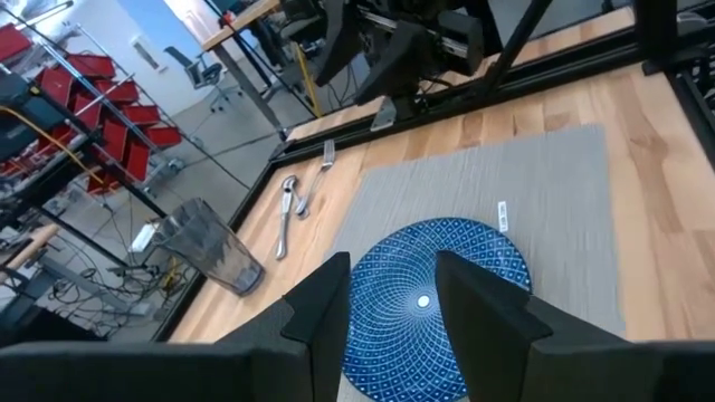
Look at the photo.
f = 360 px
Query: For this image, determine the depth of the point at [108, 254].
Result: around 9.1 ft
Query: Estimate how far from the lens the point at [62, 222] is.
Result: around 7.8 ft
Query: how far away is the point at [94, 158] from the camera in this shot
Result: around 8.5 ft
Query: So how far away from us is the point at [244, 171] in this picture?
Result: around 11.0 ft
